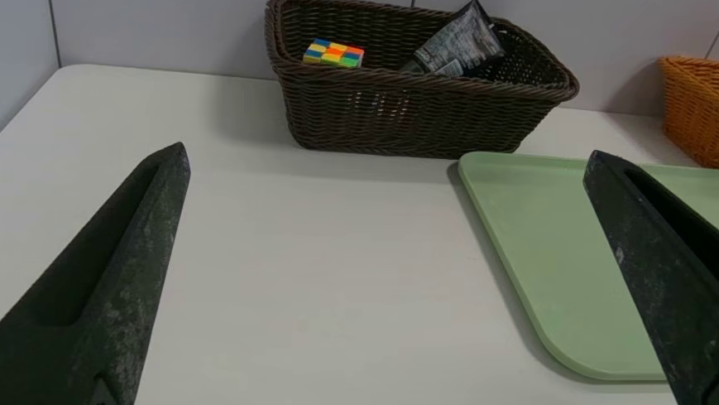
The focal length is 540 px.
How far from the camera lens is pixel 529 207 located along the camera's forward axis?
493mm

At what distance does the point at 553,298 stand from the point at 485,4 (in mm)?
377

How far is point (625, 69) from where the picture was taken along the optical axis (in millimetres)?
693

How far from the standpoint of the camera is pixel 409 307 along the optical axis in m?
0.37

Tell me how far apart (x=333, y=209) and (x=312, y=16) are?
0.838ft

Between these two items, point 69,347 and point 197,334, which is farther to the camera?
point 197,334

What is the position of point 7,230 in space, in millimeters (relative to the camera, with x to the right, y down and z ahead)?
(-251, 20, 370)

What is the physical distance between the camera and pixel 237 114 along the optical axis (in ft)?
1.84

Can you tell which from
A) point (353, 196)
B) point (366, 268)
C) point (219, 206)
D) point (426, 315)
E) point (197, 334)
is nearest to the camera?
point (197, 334)

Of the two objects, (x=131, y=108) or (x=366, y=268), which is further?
(x=131, y=108)

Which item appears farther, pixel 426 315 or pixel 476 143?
pixel 476 143

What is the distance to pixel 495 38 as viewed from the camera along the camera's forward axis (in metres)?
0.61

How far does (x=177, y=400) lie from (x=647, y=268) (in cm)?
25.9

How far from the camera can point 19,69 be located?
19.92 inches

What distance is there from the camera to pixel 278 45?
0.47 m

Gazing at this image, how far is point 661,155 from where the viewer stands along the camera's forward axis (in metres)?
0.64

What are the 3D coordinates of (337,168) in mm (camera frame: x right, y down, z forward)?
(-21, -32, 504)

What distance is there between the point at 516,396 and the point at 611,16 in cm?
51.7

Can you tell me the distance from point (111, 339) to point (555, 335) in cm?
34.1

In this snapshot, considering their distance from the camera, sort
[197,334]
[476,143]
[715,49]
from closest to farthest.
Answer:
[197,334] < [476,143] < [715,49]

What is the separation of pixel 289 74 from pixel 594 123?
0.43 metres

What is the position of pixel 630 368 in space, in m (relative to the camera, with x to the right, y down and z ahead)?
(0.175, 0.107, 0.352)

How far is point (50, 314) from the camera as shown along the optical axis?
7.5 centimetres
